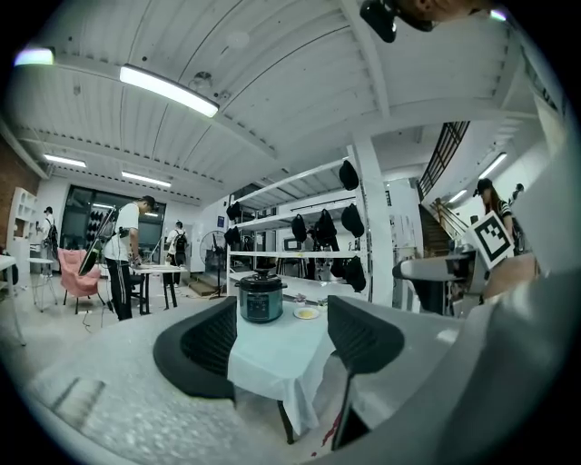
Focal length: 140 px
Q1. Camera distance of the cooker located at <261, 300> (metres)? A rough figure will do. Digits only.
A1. 0.64

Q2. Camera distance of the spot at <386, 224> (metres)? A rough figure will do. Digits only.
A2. 1.25

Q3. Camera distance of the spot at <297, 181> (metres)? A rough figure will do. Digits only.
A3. 1.59

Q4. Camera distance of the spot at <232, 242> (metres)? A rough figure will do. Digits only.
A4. 2.10

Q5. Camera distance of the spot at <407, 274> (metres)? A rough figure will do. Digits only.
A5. 0.14

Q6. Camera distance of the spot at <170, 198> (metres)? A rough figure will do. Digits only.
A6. 3.79

